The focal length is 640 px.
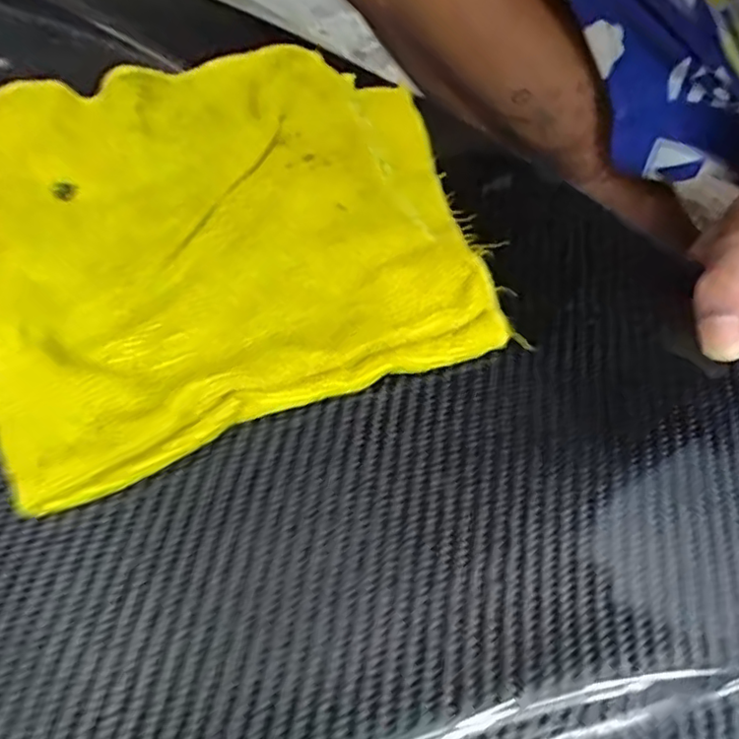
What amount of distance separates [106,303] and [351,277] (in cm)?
9.3

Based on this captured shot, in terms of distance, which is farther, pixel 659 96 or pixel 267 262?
pixel 659 96

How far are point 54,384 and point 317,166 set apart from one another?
15.3cm

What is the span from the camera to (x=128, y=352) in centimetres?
22.2

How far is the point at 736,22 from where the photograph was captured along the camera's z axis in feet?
1.056

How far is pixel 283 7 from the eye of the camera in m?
0.970

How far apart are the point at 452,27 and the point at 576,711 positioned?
33.8cm

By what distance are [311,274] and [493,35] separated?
0.642 feet

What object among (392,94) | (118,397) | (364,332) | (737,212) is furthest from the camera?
(392,94)

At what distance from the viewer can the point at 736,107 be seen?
341mm

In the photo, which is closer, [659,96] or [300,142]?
[300,142]

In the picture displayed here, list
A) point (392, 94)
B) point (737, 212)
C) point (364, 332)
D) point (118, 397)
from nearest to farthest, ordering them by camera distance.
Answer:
point (118, 397), point (364, 332), point (737, 212), point (392, 94)

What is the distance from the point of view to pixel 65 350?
0.729 ft

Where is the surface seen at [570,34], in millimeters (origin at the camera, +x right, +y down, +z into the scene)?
(107, -178, 347)

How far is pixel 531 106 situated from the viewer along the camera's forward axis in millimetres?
363

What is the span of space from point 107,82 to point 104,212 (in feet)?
0.237

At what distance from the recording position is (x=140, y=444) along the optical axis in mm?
201

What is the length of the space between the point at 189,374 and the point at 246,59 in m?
0.196

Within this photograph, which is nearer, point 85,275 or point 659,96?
point 85,275

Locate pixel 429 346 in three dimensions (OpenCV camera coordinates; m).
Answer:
(0.022, -0.009, 0.236)

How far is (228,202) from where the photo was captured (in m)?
0.270

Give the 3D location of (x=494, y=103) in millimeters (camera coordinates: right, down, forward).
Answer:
(72, -154, 377)

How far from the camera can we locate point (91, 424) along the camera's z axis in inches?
8.07
